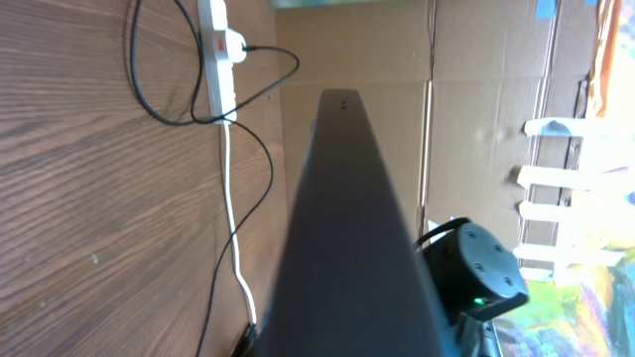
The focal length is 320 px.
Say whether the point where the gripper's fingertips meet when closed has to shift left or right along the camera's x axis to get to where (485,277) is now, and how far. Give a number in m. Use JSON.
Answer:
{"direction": "right", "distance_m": 0.115}

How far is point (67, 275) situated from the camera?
293 millimetres

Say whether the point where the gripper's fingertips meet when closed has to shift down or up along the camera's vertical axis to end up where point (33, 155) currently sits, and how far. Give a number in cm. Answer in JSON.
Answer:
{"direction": "up", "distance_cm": 5.4}

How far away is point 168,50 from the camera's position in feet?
1.443

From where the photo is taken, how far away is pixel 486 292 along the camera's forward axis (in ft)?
0.704

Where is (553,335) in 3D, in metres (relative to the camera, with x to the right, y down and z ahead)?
(0.800, 0.533, 1.088)

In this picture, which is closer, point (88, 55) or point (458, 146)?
point (88, 55)

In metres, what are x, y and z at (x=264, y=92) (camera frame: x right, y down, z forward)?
(-0.143, -0.230, 0.855)

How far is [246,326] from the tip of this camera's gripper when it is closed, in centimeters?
71.4

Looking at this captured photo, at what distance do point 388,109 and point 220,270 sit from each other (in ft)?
2.154

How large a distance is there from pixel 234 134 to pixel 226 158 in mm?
69

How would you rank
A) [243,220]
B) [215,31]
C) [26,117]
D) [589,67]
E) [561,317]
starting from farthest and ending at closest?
[561,317], [589,67], [243,220], [215,31], [26,117]

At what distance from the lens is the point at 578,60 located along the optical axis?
2.799 ft

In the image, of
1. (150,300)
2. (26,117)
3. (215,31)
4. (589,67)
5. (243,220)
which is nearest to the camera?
(26,117)

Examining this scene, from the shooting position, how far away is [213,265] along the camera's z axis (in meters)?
0.570

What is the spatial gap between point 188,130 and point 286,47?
0.586 m

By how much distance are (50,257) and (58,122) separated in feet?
0.388

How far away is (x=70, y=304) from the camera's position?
29.5cm

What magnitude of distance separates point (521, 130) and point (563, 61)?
200 millimetres

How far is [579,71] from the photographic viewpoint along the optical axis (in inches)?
33.84

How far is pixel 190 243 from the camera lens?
1.639ft

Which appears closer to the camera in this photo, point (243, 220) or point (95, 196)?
point (95, 196)

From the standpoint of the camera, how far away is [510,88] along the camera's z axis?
89.7 centimetres

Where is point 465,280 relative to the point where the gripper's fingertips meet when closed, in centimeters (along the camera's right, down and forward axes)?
(10.1, 3.5, 12.3)

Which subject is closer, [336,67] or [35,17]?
[35,17]

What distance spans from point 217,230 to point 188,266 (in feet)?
0.344

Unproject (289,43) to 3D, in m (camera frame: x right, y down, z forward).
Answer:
(-0.087, -0.408, 0.963)
